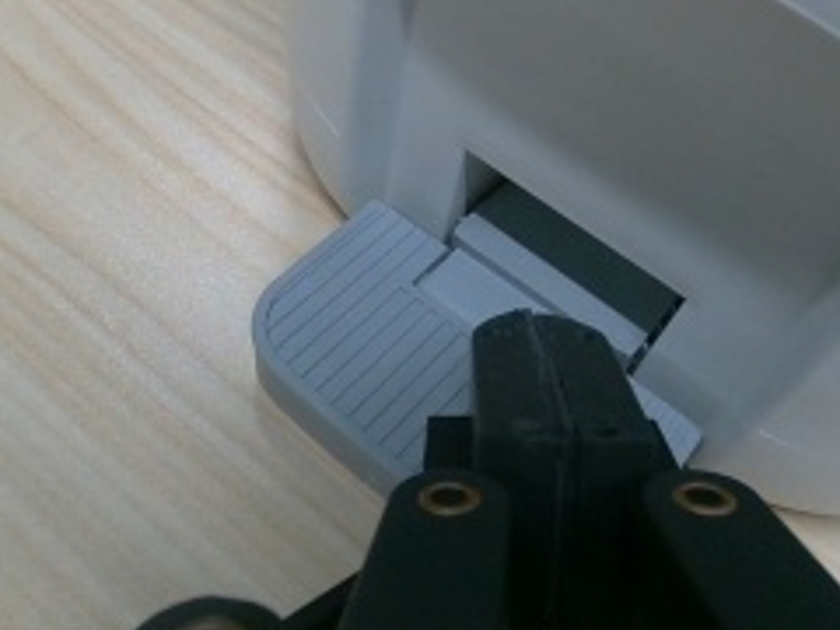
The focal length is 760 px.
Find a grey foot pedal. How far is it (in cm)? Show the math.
Position in the image: (369, 313)
Edge pixels: (315, 436), (529, 256)
Size in the image = √((529 - 315)² + (436 - 256)²) = 280 px
Actual size ≈ 4.6 cm
Distance = focal length · actual size / size in the image = 760 · 4.6 / 280 = 12.5 cm
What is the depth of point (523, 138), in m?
0.109
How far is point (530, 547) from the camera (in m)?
0.072
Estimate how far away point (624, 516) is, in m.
0.070
